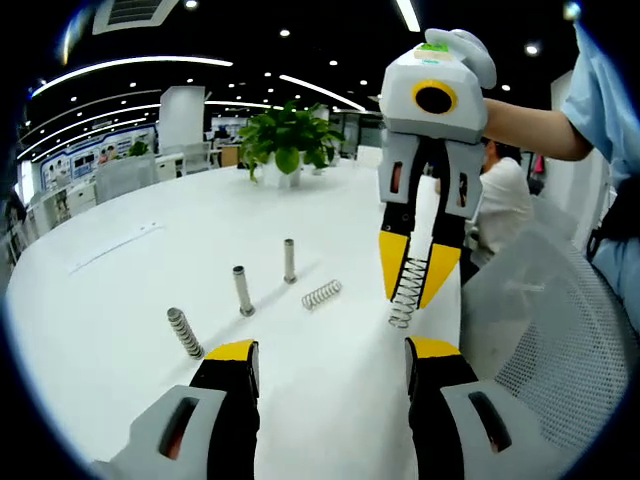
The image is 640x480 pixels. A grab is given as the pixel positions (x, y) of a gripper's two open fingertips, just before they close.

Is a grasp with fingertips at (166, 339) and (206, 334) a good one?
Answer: Yes

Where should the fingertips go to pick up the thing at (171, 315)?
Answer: [[162, 341], [210, 326]]

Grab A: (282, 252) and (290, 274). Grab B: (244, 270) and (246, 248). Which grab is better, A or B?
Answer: A

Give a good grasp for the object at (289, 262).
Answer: [[270, 260], [308, 264]]

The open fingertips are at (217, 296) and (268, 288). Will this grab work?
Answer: Yes

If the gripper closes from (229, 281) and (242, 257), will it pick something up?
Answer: No

